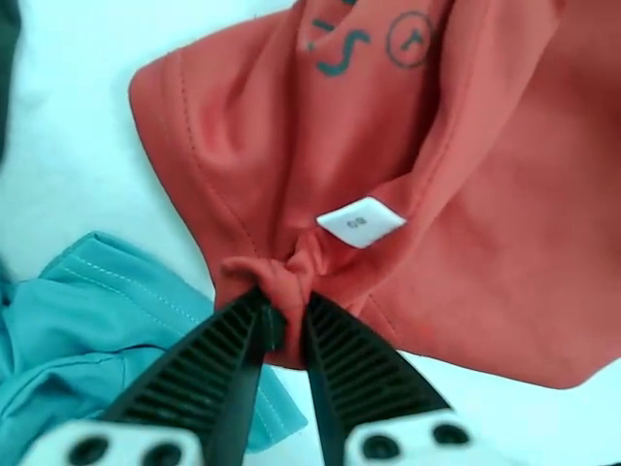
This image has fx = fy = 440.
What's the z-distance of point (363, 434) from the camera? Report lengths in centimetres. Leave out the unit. 7.4
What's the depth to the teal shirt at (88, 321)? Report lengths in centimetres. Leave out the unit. 15.6
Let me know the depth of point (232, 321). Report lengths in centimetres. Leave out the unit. 11.2
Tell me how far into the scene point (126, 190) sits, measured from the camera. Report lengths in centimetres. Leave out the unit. 15.4
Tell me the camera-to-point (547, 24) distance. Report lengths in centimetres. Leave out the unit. 12.4
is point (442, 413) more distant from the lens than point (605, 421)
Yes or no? No
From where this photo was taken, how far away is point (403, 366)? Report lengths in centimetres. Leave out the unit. 9.4
